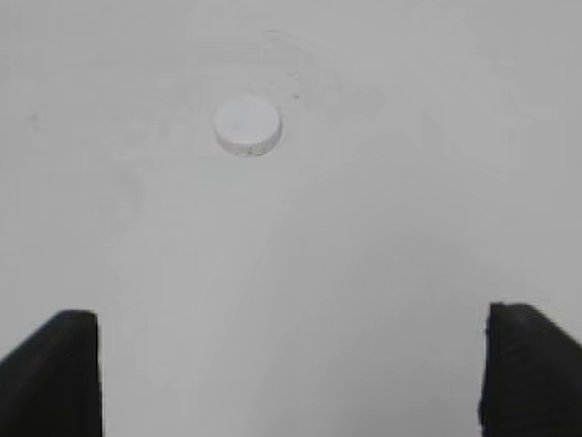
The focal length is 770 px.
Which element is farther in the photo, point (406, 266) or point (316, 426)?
point (406, 266)

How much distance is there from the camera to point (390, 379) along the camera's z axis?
0.369 meters

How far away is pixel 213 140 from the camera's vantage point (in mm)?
456

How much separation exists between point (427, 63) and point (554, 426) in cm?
42.0

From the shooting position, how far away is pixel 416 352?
1.234 feet

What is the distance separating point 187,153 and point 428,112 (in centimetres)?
14.7

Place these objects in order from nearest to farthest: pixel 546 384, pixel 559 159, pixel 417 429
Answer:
pixel 546 384, pixel 417 429, pixel 559 159

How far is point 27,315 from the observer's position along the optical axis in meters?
0.390

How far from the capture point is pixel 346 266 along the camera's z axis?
0.405 meters

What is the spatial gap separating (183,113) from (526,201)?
0.681 ft

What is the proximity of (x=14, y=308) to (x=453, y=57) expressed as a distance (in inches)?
11.93

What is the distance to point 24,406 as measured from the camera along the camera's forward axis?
9.1 cm

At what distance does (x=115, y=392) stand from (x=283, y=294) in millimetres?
94

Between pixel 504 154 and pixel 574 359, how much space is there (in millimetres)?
364

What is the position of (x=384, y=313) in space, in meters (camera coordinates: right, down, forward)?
(0.047, 0.048, 0.389)

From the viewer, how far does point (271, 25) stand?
0.514 metres

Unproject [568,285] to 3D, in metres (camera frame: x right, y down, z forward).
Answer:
(0.143, 0.034, 0.397)

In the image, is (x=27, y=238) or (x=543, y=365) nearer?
(x=543, y=365)

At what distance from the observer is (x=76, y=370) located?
0.353 ft

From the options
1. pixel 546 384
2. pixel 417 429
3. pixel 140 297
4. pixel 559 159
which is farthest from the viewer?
pixel 559 159

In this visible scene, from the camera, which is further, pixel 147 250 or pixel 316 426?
pixel 147 250

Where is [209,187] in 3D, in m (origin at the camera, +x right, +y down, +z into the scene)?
(-0.046, -0.017, 0.436)

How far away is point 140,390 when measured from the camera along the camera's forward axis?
0.367 m
